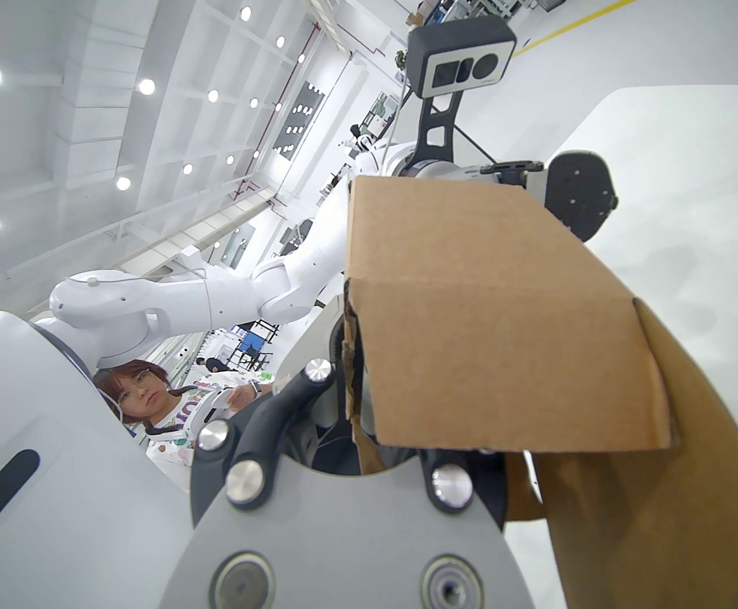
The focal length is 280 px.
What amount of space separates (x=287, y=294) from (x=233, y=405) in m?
0.609

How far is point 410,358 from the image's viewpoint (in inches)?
2.56

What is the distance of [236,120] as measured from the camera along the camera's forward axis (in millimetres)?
5481

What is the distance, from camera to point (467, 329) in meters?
0.068

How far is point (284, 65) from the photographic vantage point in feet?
18.654

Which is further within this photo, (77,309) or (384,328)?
(77,309)

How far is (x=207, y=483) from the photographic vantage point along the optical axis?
2.42 inches

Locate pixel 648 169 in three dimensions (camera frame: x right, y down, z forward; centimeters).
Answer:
(33.2, -13.7, 28.1)

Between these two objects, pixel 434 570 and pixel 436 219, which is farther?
pixel 436 219

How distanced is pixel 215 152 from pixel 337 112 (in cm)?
264.5

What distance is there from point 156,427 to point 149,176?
209.74 inches

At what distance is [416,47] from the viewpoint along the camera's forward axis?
0.572 ft

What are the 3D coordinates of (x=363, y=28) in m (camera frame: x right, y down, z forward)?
(0.091, -5.132, 5.109)

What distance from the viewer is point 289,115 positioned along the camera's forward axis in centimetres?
599.4

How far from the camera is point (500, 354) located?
65 millimetres

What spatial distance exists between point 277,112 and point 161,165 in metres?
2.806

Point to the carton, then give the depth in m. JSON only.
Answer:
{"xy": [490, 322], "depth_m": 0.069}

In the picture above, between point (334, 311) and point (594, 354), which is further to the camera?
point (334, 311)
